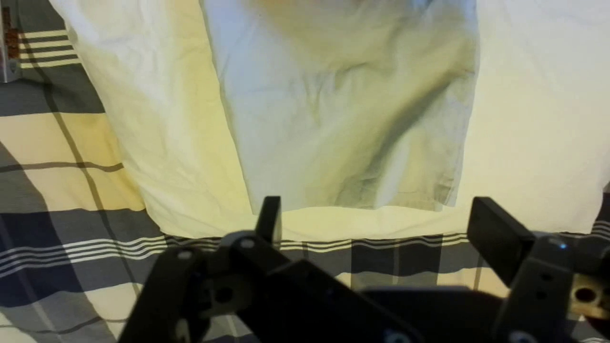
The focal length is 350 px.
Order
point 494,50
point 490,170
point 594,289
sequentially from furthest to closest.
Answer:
point 490,170 → point 494,50 → point 594,289

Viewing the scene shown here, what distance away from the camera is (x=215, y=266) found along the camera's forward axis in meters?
0.112

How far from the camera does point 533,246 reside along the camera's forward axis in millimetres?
118

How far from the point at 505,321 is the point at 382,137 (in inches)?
12.01

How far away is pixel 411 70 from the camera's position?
1.063 feet

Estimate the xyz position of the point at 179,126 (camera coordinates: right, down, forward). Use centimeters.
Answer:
(-13.7, -4.9, 37.4)

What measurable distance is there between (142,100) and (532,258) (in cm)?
36.4

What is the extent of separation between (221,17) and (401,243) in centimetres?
42.0

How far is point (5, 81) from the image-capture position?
1.270ft

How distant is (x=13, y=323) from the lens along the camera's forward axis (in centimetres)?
60.2

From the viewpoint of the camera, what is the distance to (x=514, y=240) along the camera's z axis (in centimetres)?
12.6

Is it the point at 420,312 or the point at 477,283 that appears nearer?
the point at 420,312

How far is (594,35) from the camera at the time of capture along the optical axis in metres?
0.329

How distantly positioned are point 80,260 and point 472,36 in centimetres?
61.8

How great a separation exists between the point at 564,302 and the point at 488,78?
30.9cm

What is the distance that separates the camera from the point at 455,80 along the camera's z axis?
32.9cm

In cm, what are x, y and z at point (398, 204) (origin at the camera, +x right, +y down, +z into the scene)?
(10.5, 3.6, 40.0)

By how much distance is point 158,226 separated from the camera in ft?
1.670

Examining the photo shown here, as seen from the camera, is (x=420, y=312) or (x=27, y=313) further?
(x=27, y=313)

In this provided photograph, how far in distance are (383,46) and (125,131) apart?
28.8cm

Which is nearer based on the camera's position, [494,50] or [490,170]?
[494,50]

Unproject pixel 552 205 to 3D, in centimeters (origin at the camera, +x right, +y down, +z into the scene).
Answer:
(31.1, 4.1, 44.3)

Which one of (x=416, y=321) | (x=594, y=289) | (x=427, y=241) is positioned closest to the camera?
(x=416, y=321)
